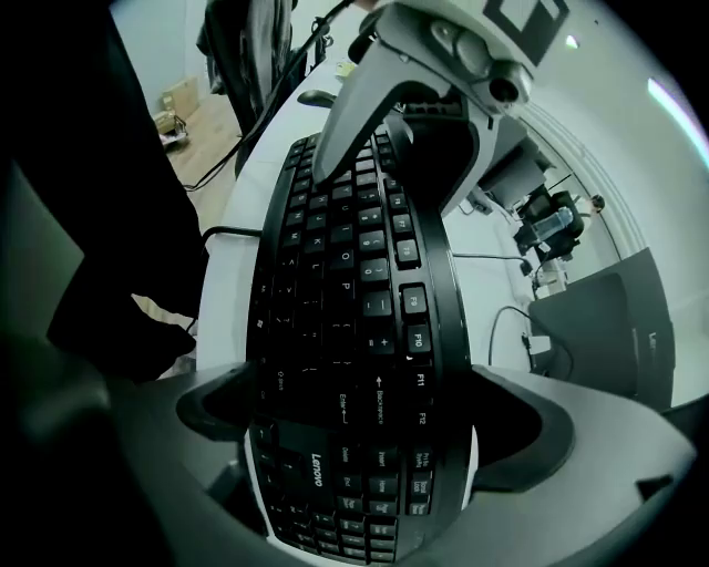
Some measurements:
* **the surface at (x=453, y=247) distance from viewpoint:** 27 cm
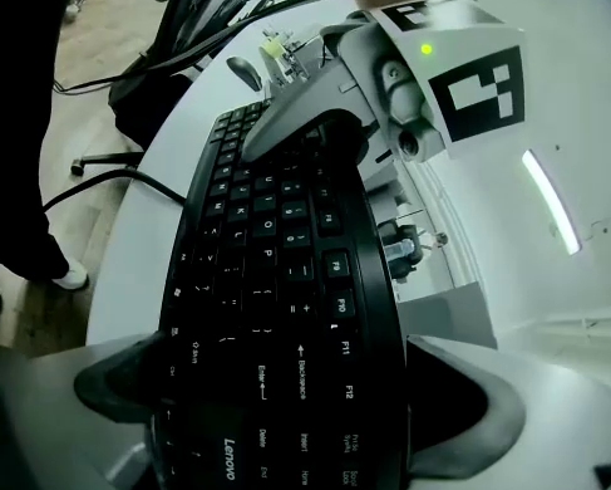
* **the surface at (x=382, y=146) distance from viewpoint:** 14 cm
